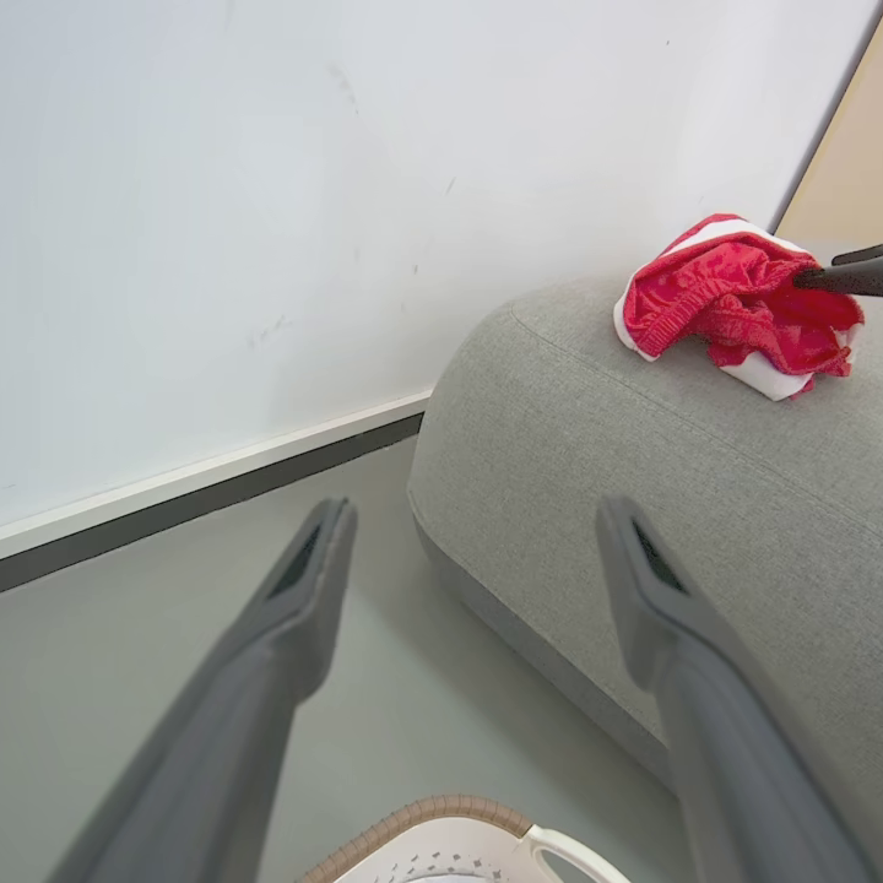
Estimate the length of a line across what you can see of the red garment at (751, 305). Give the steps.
Actual span ≈ 15.5 cm
Endpoints: (638, 270), (852, 337)
Span in the image = √((852 - 638)² + (337 - 270)²) = 224 px
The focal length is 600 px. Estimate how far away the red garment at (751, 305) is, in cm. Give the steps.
Distance from the camera = focal length × actual span / span in the image = 600 × 15.5 / 224 = 41.5 cm
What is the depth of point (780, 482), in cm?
37.1
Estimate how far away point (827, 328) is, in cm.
41.0
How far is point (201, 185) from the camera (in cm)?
46.9
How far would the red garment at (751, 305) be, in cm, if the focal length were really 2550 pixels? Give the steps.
Distance from the camera = focal length × actual span / span in the image = 2550 × 15.5 / 224 = 176.5 cm
